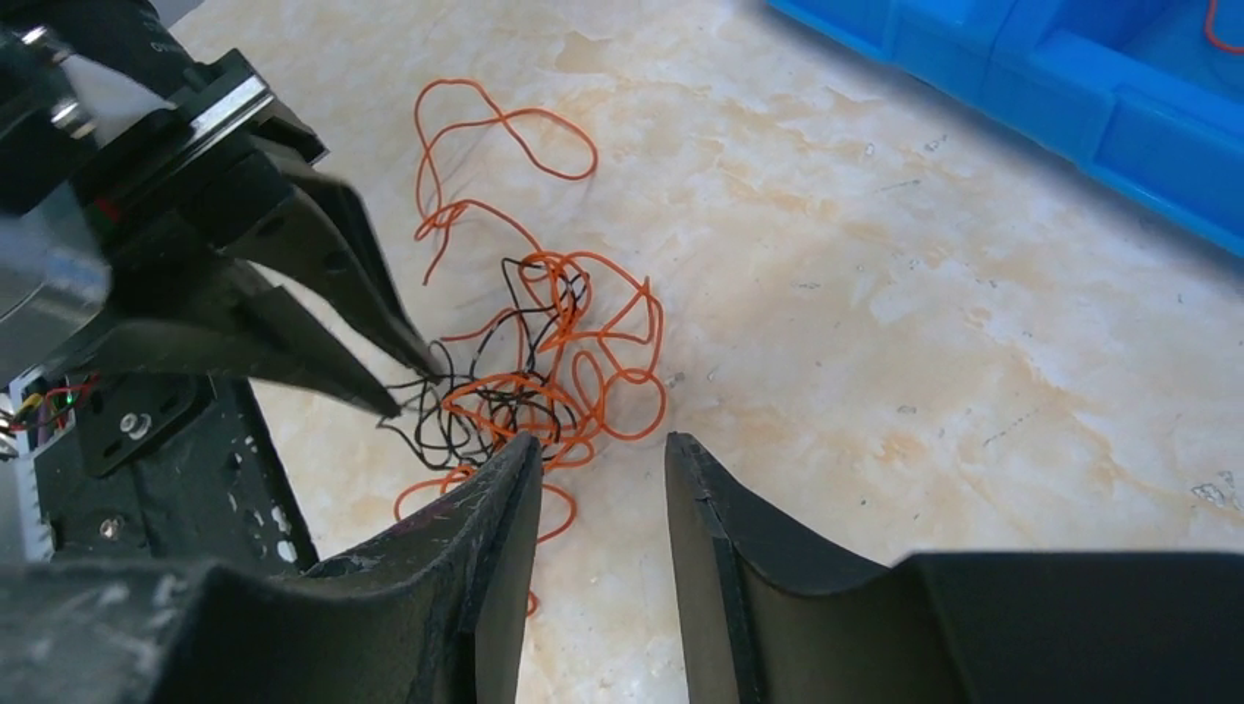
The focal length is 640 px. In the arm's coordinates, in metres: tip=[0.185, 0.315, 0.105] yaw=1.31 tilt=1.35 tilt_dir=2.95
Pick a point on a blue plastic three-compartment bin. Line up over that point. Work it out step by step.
Blue plastic three-compartment bin: pixel (1099, 74)
Spot straight below the gripper: (682, 526)
Offset right in the picture ≈ 0.148 m
Offset up in the picture ≈ 0.114 m
Picture right, in the arm's axes = (cos(yaw), sin(yaw)) = (cos(1.31), sin(1.31)) = (0.258, 0.966)
Picture up, in the arm's axes = (-sin(yaw), cos(yaw)) = (-0.966, 0.258)
Move = offset right × picture right + offset up × picture up = 0.148 × (0.258, 0.966) + 0.114 × (-0.966, 0.258) = (-0.072, 0.172) m
New position = tip + move = (0.185, 0.315) + (-0.072, 0.172) = (0.113, 0.487) m
Length of the move = √((-0.072)² + 0.172²) = 0.186 m
Lined up already (within 0.02 m)? 0.186 ≥ 0.02, so no
